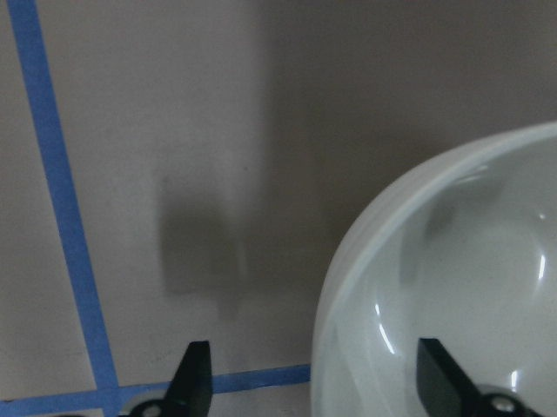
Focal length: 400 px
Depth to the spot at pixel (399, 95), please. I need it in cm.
I'd say 16.9cm.
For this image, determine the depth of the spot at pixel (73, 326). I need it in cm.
The camera is 18.0cm from the spot at pixel (73, 326).
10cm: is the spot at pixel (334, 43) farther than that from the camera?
Yes.
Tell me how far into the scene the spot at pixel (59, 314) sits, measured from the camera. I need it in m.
Roughly 0.178m.
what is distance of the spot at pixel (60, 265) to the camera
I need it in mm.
The depth is 173mm.
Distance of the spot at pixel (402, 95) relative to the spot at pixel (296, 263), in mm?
Best guess: 86mm.
